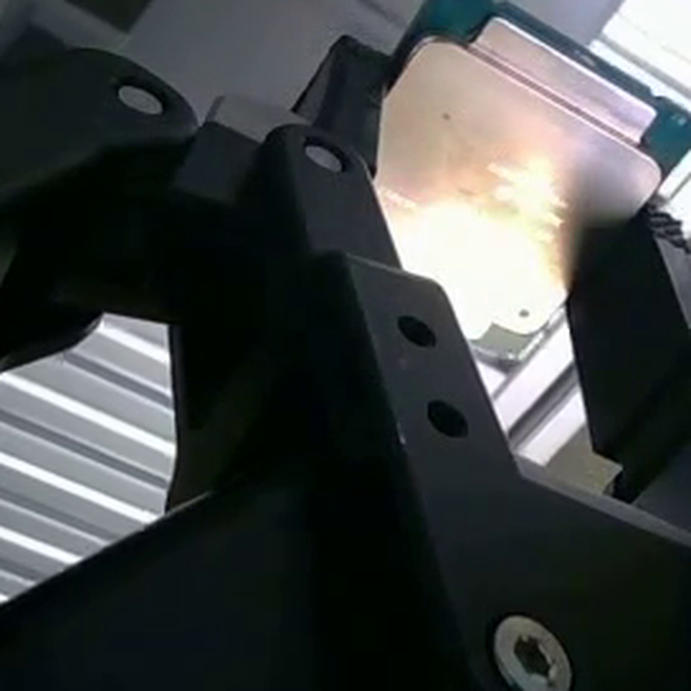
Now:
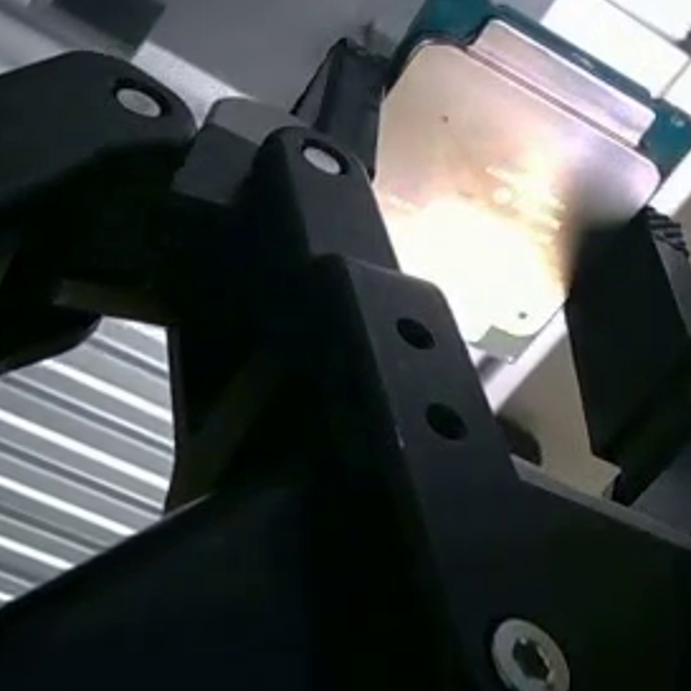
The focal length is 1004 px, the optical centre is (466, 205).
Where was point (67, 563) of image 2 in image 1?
hidden
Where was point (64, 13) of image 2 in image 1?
out of view
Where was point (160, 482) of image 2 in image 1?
hidden
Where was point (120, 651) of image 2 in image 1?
on the gripper
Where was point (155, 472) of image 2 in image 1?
hidden
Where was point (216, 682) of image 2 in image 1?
on the gripper
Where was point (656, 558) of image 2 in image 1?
on the gripper
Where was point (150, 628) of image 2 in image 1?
on the gripper
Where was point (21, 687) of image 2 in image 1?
on the gripper
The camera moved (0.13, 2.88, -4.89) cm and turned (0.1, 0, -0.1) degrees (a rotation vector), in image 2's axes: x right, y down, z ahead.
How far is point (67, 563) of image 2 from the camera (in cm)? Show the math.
In image 1: hidden, so can't triangulate
Depth ≈ 49.0 cm
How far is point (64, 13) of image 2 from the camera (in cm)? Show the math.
In image 1: out of view, so can't triangulate
Depth ≈ 29.7 cm
